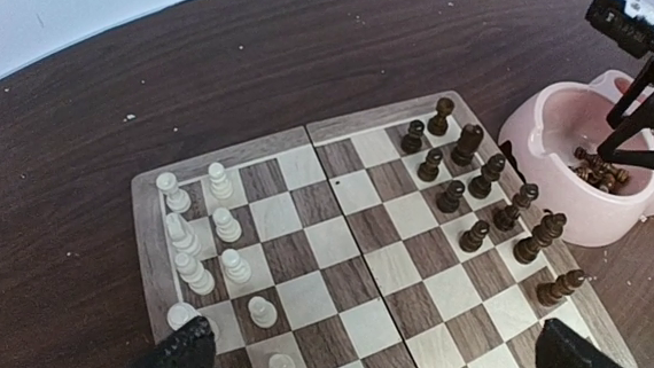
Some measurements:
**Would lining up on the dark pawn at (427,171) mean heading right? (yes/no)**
Yes

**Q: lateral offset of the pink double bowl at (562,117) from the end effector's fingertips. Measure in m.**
right by 0.187

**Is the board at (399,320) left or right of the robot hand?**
right

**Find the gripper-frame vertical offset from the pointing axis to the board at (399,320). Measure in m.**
down by 0.099

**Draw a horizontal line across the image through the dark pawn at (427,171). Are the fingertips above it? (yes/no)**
No

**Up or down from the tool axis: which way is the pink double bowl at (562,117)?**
down

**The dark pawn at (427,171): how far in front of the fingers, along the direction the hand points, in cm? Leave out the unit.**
18.2

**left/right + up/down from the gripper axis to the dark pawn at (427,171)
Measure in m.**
right by 0.037 / down by 0.045

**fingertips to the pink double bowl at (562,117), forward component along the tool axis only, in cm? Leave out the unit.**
27.3

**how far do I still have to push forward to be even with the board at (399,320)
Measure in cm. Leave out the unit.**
9.1

